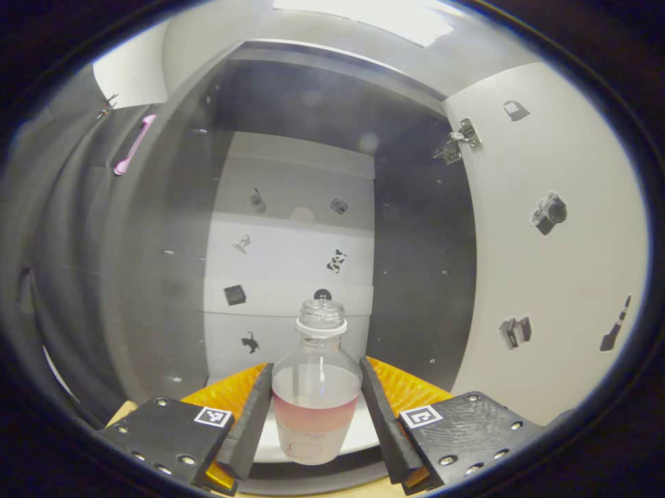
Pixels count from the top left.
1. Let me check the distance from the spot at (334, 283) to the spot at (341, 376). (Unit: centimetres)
41.1cm
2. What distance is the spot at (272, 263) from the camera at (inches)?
18.4in
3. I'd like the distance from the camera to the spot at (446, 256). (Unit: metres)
0.340m
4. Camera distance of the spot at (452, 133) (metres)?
0.298m
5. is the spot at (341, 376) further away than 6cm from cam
Yes
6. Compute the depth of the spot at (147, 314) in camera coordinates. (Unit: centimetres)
13.1cm
